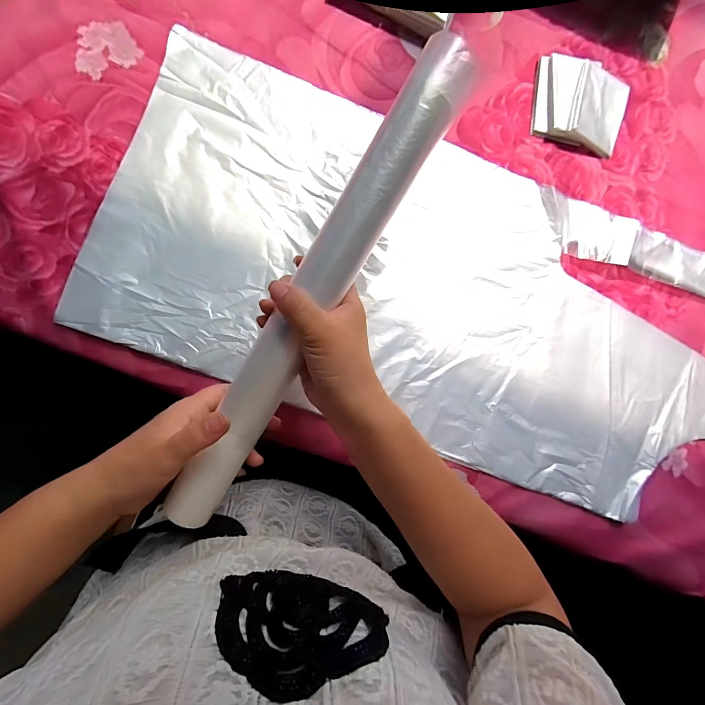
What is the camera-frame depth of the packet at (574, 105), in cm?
39.0
